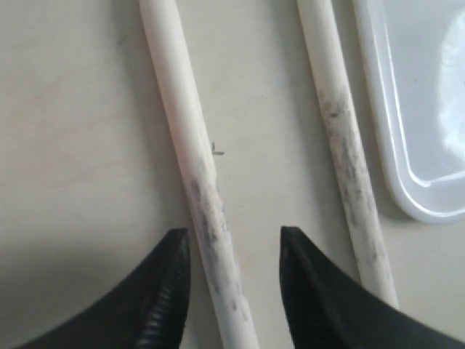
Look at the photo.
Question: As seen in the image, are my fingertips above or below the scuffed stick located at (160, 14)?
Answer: Below.

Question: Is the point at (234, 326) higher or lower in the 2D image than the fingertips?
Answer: Lower.

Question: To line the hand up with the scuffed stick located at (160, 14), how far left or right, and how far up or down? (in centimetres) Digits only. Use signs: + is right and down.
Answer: (-2.9, -7.5)

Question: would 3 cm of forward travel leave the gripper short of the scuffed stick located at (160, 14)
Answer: Yes.

